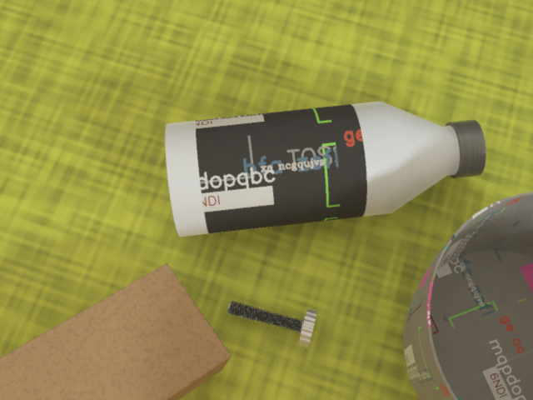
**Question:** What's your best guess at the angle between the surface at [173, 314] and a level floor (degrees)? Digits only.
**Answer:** 16

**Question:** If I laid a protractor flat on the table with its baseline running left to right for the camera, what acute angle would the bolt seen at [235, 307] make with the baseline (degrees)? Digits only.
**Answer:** 15

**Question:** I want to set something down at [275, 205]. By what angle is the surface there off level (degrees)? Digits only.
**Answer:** 58

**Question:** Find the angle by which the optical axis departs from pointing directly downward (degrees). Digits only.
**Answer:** 19

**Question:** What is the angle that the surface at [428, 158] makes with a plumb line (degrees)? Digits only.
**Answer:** 50

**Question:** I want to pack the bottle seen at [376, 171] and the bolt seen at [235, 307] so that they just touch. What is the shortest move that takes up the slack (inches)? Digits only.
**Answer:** 1.4

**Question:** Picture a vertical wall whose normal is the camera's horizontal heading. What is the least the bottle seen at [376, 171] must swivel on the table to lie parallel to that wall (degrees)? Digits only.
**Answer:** 7

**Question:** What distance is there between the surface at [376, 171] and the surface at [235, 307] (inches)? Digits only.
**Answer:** 3.9

